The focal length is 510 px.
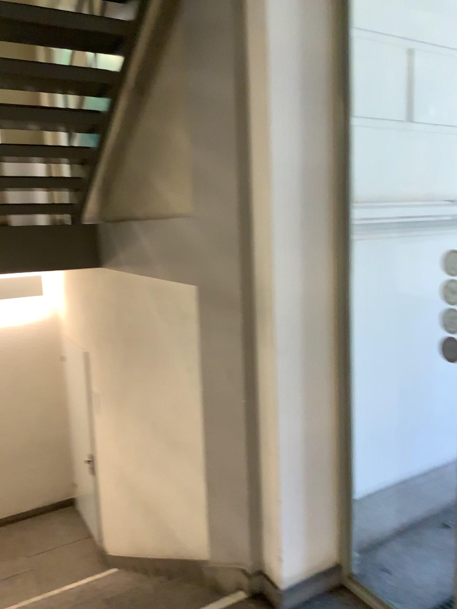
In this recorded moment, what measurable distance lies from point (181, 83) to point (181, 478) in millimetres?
2351

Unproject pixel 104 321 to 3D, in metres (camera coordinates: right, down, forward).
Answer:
(-0.98, 0.19, 4.04)

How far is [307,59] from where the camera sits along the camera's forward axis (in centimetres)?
209

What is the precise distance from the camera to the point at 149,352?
3.38 meters

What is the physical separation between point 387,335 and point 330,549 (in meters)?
1.12

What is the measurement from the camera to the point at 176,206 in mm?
2611

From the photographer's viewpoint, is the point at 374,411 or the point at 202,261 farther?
the point at 374,411

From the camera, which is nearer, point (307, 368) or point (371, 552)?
point (307, 368)

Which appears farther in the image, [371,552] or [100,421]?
[100,421]

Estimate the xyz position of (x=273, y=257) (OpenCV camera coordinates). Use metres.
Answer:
(0.20, -0.18, 2.22)

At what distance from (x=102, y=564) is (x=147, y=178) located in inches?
129

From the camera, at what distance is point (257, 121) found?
214 cm

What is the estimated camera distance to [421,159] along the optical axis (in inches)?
103

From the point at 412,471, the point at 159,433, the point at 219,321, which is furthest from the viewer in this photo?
the point at 159,433

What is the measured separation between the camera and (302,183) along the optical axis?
2158mm

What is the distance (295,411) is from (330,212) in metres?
0.91

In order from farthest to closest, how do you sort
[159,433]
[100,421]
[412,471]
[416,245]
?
1. [100,421]
2. [159,433]
3. [412,471]
4. [416,245]

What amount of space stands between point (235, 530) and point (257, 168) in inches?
72.1

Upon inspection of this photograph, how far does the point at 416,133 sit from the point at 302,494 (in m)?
1.89

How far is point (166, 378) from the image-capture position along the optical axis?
126 inches

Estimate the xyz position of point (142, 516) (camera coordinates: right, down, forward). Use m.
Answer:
(-0.66, 1.69, 3.92)

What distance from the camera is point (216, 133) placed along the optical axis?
236cm

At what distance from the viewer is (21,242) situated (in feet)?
12.7
